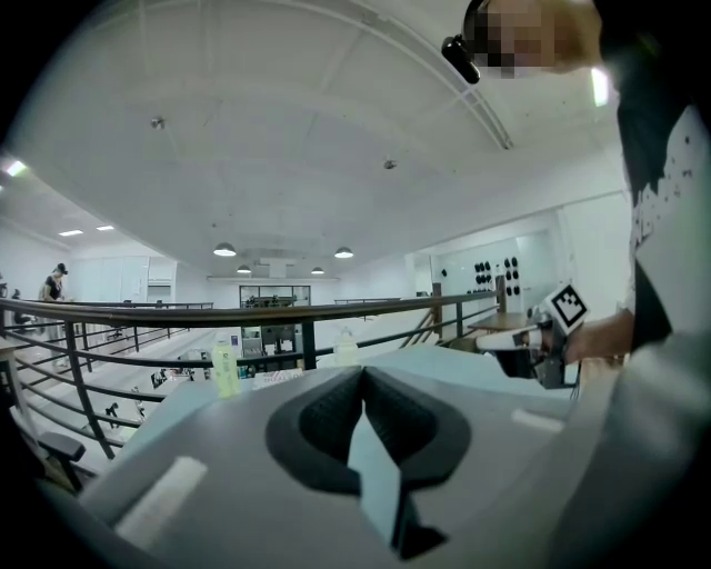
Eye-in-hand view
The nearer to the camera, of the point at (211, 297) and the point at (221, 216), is the point at (221, 216).
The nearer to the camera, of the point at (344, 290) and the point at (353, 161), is the point at (353, 161).
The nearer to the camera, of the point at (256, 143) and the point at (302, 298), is the point at (256, 143).
